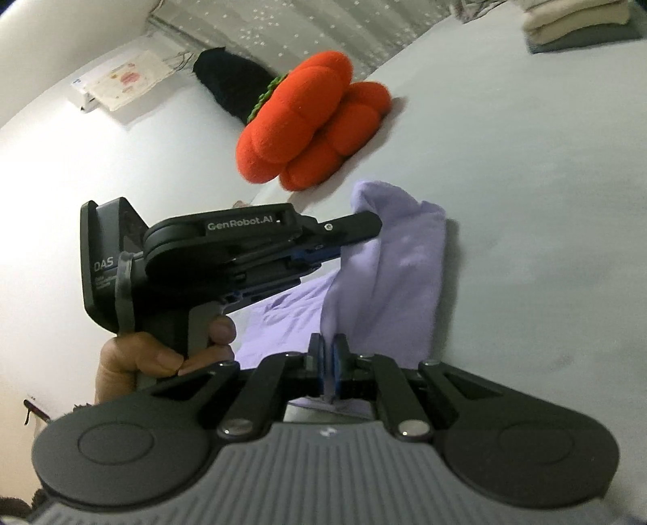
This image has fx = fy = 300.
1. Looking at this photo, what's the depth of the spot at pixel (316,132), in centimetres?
Roughly 61.9 centimetres.
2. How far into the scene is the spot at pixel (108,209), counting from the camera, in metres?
0.157 metres or so.
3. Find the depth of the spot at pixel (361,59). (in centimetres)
Around 206.6 centimetres.
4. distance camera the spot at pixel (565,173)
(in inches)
I'd say 6.7 inches.
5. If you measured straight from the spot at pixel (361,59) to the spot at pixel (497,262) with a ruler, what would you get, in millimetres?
Somewhere around 2559 millimetres.
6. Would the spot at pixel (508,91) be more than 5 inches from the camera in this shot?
Yes
